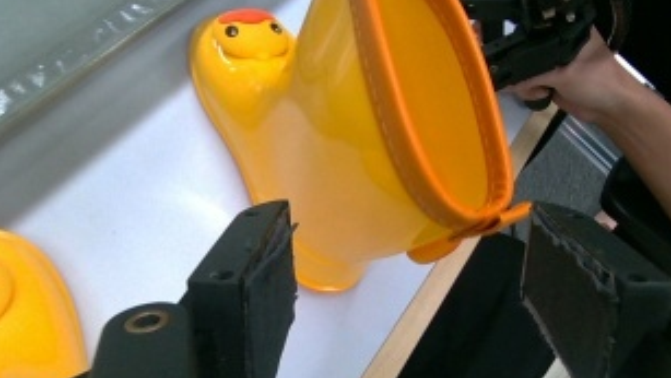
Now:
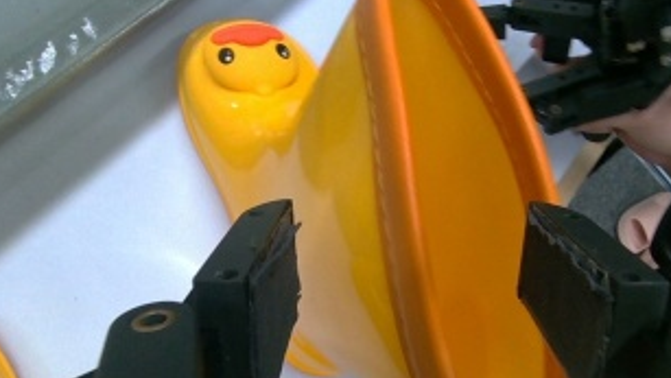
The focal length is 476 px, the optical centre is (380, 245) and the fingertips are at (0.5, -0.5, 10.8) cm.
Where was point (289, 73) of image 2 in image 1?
[282, 45]
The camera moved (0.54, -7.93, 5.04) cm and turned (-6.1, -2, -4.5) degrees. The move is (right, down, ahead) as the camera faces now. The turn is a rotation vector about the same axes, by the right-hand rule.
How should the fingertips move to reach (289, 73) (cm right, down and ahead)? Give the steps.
Match in image 1: (282, 45)
Lens distortion: small
Corrected for the turn = (282, 45) rotated by (6.1, 2, 4.5) degrees = (313, -23)
Parallax in y = -23 - 73 = -96 px
Pixels from centre = -23 - 245 = -268 px
Depth = (focal length * move down - pixels from centre * move ahead) / parallax = (476 * (-7.93) - (-268) * 5.04) / (-96) = (-3774.68 - (-1350.72)) / (-96) = -2423.96 / (-96) = 25.2 cm
Right of the camera = (x - centre x) * depth / focal length = (289 - 380) * 25.2 / 476 = -4.8 cm
Down from the camera = (y - centre y) * depth / focal length = (73 - 245) * 25.2 / 476 = -9.1 cm
Offset = (right, down, depth) - fingertips = (-4.8, -9.1, 25.2) - (0.5, -0.5, 10.8) = (-5.3, -8.6, 14.4) cm
Between the fingers? no
